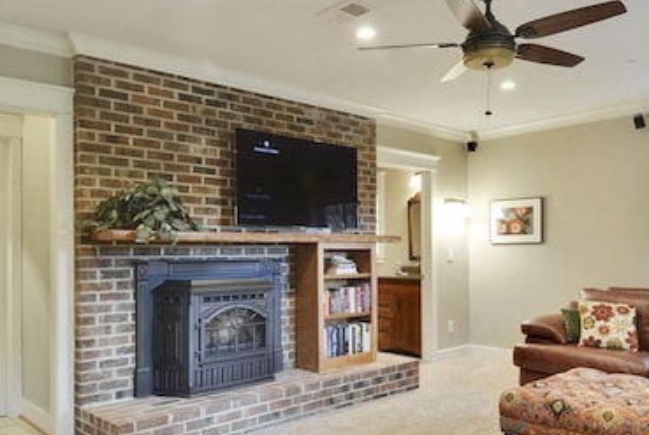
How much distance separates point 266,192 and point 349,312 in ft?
3.93

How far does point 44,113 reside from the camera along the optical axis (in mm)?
3677

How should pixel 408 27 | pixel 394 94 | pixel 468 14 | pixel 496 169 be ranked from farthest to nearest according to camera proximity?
pixel 496 169, pixel 394 94, pixel 408 27, pixel 468 14

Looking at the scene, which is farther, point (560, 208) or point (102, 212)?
point (560, 208)

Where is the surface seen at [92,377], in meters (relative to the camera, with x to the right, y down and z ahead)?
(-1.42, 0.99, 3.66)

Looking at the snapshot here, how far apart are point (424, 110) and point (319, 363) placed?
2519mm

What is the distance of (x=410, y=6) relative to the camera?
313 cm

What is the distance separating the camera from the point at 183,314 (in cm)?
382

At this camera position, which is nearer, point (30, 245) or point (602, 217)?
point (30, 245)

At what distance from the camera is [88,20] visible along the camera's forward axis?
3426mm

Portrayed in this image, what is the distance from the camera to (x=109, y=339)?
3738mm

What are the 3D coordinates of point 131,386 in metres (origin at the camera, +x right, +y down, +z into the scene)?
(-1.23, 1.08, 3.80)

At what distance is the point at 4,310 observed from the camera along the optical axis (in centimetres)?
440

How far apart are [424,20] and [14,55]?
2.38 meters

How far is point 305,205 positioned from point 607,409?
2749 millimetres

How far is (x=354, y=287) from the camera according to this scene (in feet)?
15.9

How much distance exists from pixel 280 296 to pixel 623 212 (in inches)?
127

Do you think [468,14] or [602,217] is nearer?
[468,14]

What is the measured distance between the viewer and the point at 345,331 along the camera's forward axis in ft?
15.5

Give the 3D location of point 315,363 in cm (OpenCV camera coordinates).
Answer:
(-6, 112, 446)

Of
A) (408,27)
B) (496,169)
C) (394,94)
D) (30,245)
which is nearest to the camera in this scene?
(408,27)

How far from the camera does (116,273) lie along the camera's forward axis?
3.80 meters

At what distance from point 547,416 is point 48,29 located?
3.45 meters
